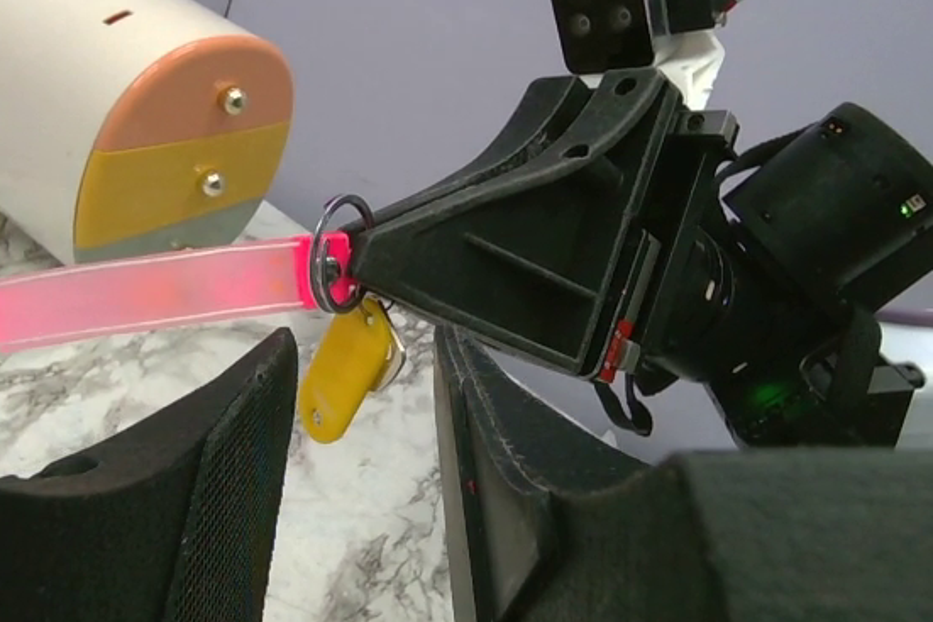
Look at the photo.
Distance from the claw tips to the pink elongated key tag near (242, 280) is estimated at 3.5 centimetres.
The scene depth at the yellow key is 17.7 centimetres.
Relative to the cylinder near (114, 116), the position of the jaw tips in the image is lower.
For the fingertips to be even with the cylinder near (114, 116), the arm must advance 27.4 centimetres.
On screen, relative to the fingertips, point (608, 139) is higher.
